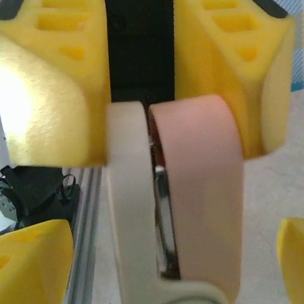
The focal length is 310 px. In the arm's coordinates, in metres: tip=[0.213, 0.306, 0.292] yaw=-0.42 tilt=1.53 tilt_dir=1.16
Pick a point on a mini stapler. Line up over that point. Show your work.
Mini stapler: pixel (192, 181)
Spot straight below the gripper: (173, 235)
Error right in the picture ~ 0.010 m
Error up in the picture ~ -0.022 m (as if seen from straight overhead; perspective puts the point's pixel above the landing spot)
Picture right, in the arm's axes = (cos(yaw), sin(yaw)) = (cos(-0.42), sin(-0.42)) = (0.913, -0.408)
Picture up, in the arm's axes = (-sin(yaw), cos(yaw)) = (0.408, 0.913)
Move = error right * picture right + error up * picture up = 0.010 * (0.913, -0.408) + (-0.022) * (0.408, 0.913) = (0.000, -0.024) m
Goal = tip + move = (0.213, 0.306) + (0.000, -0.024) = (0.213, 0.282) m
Length of the move = sqrt(0.000**2 + (-0.024)**2) = 0.024 m
Lined up to begin with (within 0.02 m)? 0.024 >= 0.02, so no
